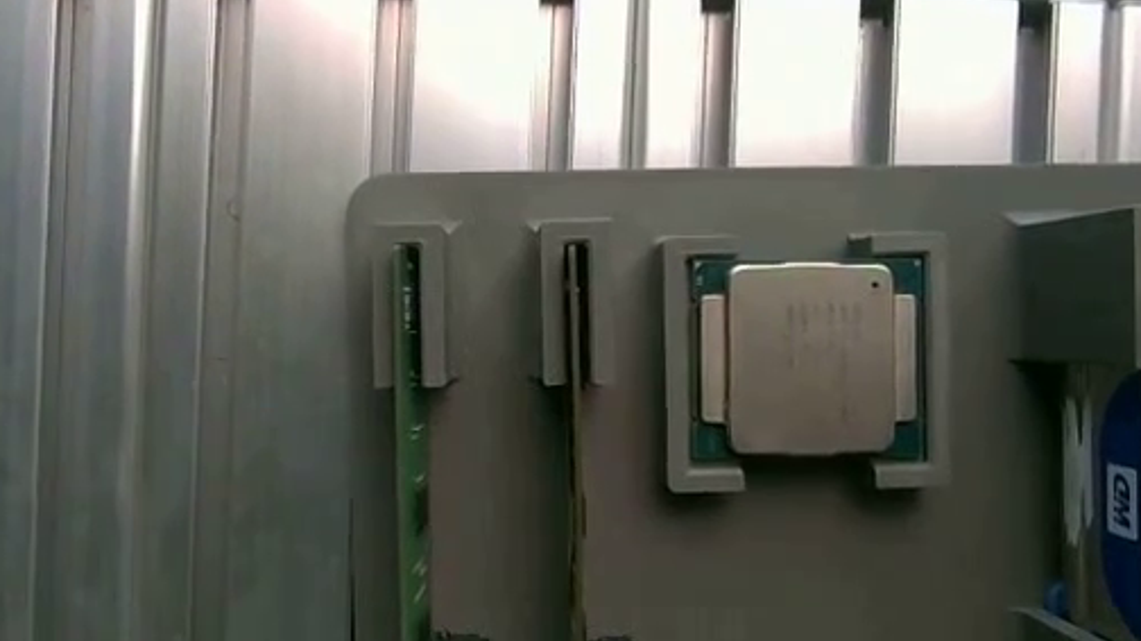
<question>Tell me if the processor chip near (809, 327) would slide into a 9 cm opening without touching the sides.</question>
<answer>yes</answer>
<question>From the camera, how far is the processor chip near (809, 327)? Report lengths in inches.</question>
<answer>roughly 7.8 in</answer>
